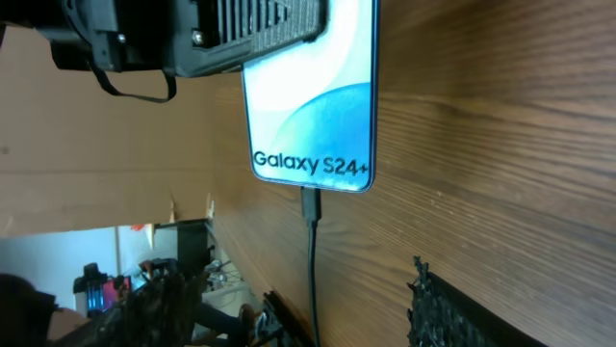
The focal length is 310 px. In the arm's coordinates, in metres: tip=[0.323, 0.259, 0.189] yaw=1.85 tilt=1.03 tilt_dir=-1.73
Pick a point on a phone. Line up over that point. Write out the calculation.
Phone: pixel (311, 83)
Spot straight below the gripper: (557, 218)
Error right in the image ≈ -0.048 m
Error up in the image ≈ 0.074 m
Image right, in the arm's axes = (cos(yaw), sin(yaw)) = (cos(1.85), sin(1.85)) = (-0.276, 0.961)
Image up, in the arm's axes = (-sin(yaw), cos(yaw)) = (-0.961, -0.276)
Move = error right * image right + error up * image up = -0.048 * (-0.276, 0.961) + 0.074 * (-0.961, -0.276) = (-0.058, -0.067) m
Target = tip + move = (0.323, 0.259) + (-0.058, -0.067) = (0.265, 0.192) m
Distance to move = sqrt((-0.058)^2 + (-0.067)^2) = 0.089 m
Lined up to begin with (within 0.02 m)? 0.089 >= 0.02, so no
